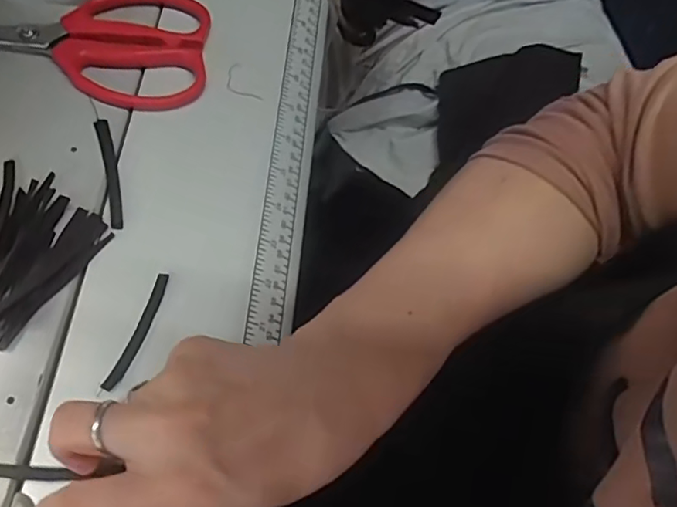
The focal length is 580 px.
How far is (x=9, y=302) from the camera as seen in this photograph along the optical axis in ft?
0.890

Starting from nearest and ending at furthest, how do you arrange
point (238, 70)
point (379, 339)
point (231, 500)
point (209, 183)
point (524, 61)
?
point (231, 500), point (379, 339), point (209, 183), point (238, 70), point (524, 61)

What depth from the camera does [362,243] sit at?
117.7 cm

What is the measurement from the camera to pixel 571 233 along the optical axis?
0.305 metres

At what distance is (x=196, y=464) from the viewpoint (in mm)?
207

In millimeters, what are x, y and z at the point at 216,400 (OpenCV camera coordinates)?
(-48, 57, 223)

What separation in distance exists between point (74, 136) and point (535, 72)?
56.8 cm

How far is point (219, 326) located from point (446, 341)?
113 mm

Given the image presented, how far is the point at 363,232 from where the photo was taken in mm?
1163

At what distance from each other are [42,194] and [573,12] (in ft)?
2.323

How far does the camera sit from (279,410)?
225 mm

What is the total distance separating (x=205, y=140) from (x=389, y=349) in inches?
7.11

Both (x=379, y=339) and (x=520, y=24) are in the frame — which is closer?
(x=379, y=339)

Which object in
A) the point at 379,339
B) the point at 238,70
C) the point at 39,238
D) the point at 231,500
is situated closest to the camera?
the point at 231,500

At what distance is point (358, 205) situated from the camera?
112.9 centimetres

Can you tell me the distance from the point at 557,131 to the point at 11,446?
1.005ft

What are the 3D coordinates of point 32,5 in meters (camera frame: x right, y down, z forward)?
(-0.211, -0.172, 0.370)

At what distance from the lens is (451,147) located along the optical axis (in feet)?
2.364

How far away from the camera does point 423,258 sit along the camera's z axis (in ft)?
0.890

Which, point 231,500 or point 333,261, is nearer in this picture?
point 231,500

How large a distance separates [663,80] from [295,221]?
0.628 feet

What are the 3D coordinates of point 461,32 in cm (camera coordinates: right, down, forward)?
(14.5, -27.3, 75.7)

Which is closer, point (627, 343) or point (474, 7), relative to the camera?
point (627, 343)
